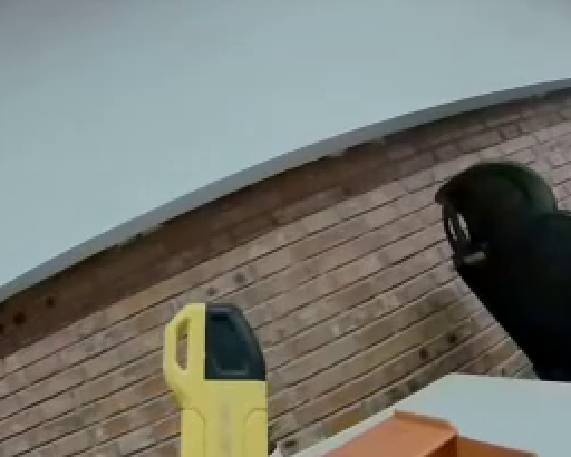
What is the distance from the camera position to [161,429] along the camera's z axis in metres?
0.732

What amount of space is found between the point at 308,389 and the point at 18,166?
1047mm

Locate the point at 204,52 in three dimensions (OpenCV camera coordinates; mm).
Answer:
(-236, -563, 1024)

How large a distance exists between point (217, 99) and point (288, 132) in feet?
0.747

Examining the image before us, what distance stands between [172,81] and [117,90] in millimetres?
169

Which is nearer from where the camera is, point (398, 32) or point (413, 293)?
point (413, 293)

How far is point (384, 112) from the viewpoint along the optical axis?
1.025m

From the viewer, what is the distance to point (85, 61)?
0.965 meters

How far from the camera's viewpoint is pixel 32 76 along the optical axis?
3.029 ft

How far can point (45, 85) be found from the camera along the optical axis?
91.6 cm

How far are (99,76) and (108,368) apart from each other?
89.1 cm

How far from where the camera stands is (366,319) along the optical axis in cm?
91.9

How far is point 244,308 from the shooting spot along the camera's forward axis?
0.884 m

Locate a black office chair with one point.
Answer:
(554, 304)

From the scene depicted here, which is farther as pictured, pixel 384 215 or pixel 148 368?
pixel 384 215

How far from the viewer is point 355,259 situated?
3.218 feet

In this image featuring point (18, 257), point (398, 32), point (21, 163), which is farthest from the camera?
point (398, 32)

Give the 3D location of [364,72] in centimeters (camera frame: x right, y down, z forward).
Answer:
(25.6, -49.9, 107.8)
